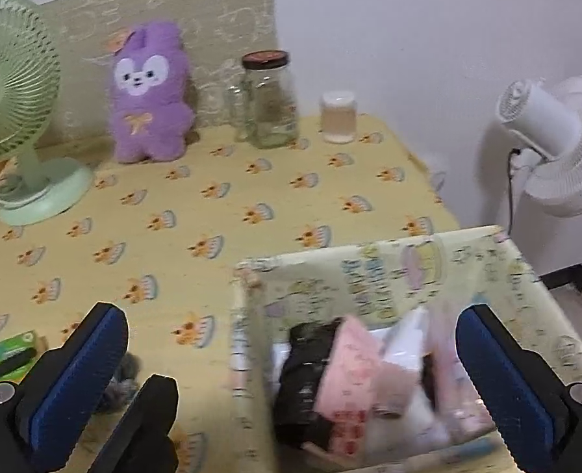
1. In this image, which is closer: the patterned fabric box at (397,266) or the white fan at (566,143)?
the patterned fabric box
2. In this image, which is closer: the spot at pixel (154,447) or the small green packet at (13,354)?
the spot at pixel (154,447)
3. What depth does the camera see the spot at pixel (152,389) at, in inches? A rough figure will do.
4 in
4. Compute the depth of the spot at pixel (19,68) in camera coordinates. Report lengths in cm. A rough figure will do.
35 cm
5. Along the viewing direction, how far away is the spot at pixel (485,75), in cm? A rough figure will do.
69 cm
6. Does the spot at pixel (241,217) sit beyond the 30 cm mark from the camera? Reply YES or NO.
YES
